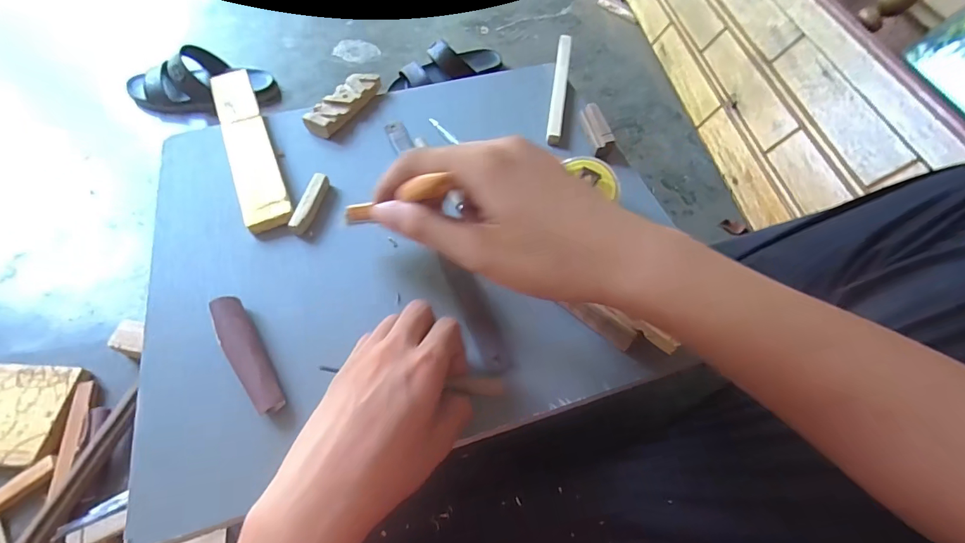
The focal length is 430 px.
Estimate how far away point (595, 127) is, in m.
0.460
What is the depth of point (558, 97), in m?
0.520
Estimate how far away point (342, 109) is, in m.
0.481
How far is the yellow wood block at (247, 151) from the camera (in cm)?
45.9
